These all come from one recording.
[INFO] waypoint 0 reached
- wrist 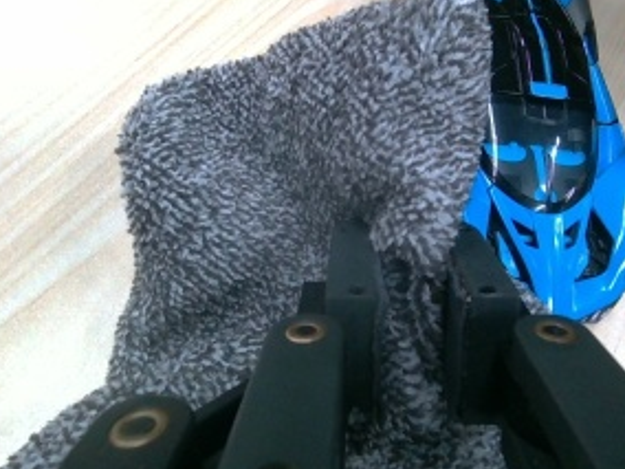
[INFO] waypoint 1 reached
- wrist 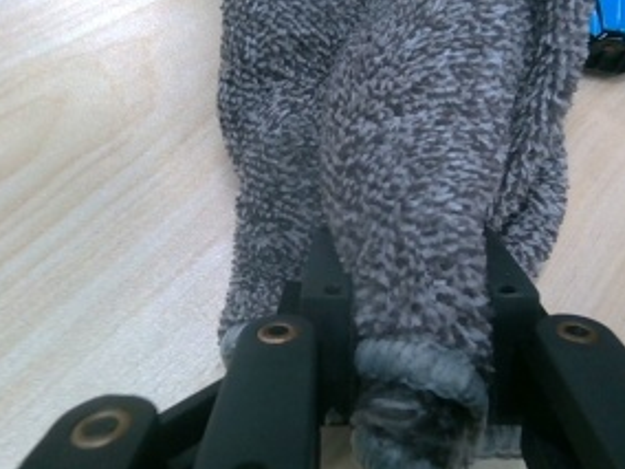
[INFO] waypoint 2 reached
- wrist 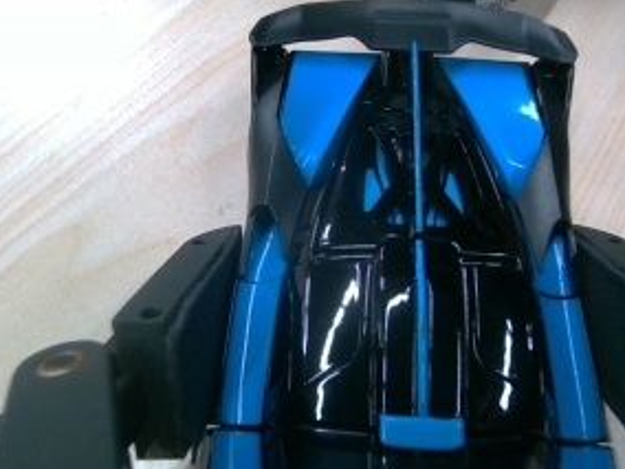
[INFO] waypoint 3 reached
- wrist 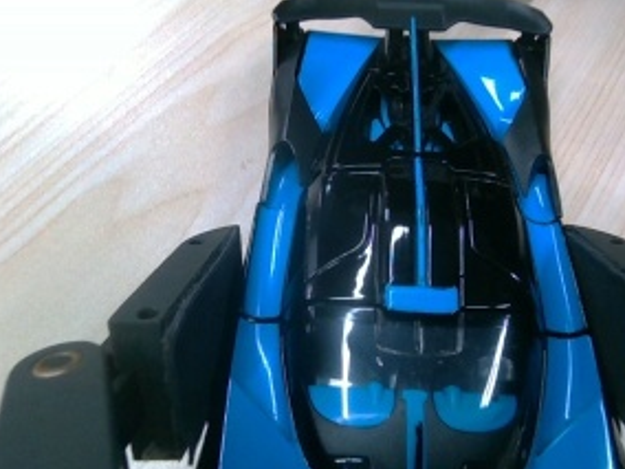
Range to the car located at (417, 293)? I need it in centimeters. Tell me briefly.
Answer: Estimated at 8.0 centimeters.
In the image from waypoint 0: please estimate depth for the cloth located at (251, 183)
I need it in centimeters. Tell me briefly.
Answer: About 10.4 centimeters from the camera.
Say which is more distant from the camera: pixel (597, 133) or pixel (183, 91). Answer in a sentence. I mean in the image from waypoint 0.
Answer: Pixel (597, 133) is the more distant one.
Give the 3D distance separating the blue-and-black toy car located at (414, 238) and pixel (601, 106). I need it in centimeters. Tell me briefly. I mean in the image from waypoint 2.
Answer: About 9.5 centimeters, straight-line.
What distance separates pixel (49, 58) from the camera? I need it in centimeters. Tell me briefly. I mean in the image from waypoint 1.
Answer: Somewhere near 14.3 centimeters.
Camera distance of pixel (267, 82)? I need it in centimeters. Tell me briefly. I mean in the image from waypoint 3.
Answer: Close to 14.9 centimeters.
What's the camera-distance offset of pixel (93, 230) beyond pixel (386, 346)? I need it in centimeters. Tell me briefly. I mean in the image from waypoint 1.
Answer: 5.1 centimeters more distance.
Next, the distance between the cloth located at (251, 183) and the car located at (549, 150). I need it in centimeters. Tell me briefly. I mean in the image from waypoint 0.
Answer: roughly 8.8 centimeters
